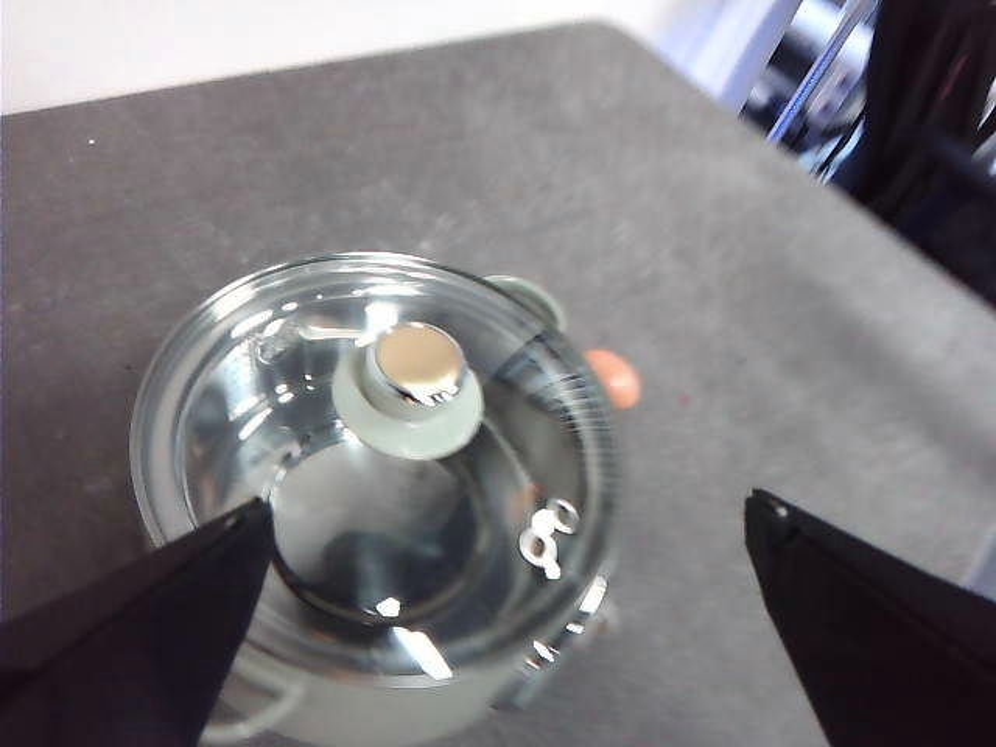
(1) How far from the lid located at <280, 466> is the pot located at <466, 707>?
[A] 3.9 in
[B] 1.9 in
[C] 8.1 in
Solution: C
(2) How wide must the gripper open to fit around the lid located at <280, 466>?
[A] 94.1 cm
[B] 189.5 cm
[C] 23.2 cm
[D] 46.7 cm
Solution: C
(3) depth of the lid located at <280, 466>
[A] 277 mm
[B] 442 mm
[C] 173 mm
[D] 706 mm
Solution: B
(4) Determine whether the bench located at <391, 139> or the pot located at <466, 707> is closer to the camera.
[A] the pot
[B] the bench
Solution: A
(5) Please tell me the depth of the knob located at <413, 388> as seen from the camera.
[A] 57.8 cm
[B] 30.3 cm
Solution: B
